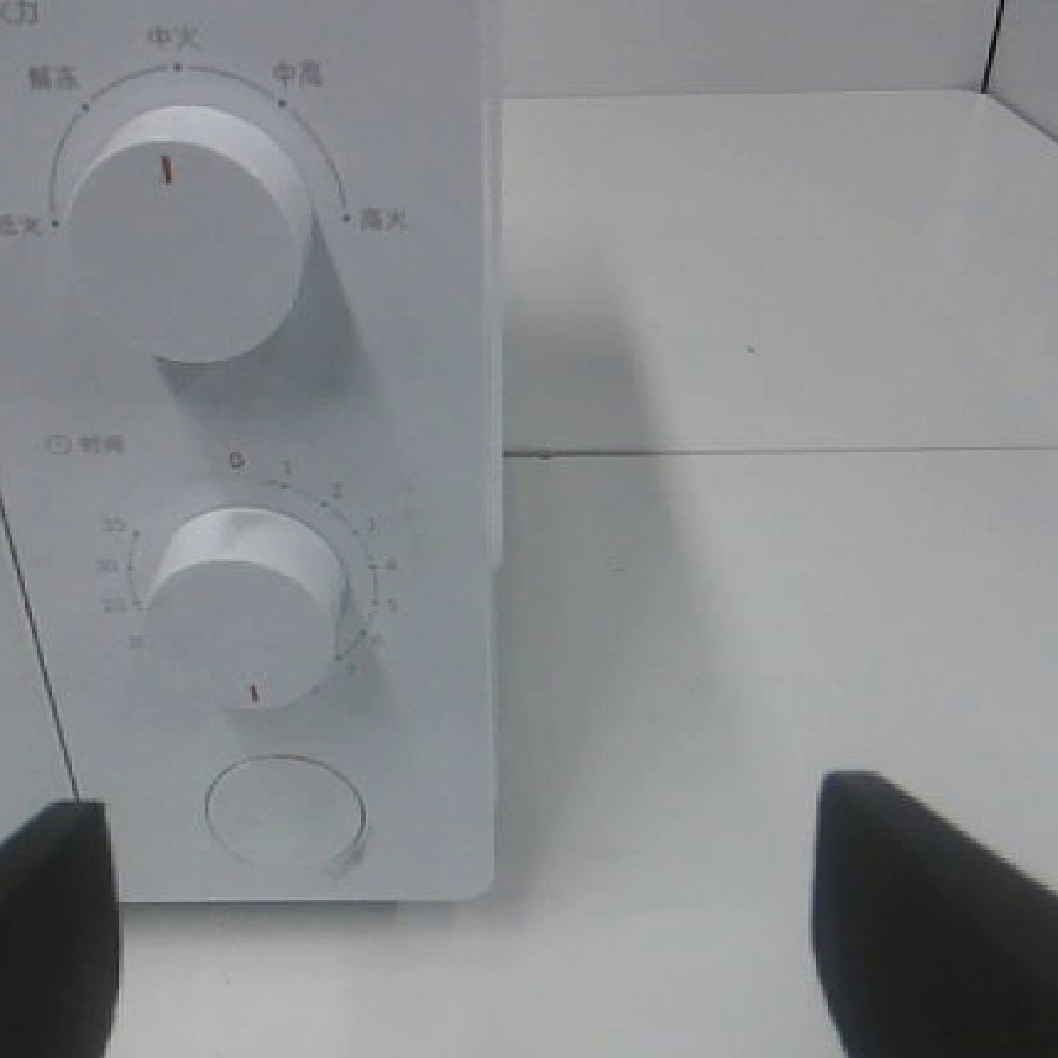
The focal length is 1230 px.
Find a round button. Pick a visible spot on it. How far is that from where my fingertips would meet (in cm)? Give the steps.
Where the fingertips would meet: pixel (451, 868), depth: about 12.0 cm
Round button: pixel (280, 812), depth: about 27.7 cm
Ahead = object depth - fingertip depth = 27.7 - 12.0 = 15.7 cm
Right of the fingertips: about -3.8 cm
Down from the fingertips: about 2.8 cm
Total distance = sqrt(ahead^2 + right^2 + down^2) = sqrt(15.7^2 + (-3.8)^2 + 2.8^2) = 16.4 cm
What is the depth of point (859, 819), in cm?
10.8
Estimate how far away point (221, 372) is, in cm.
21.9
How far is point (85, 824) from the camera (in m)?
0.109
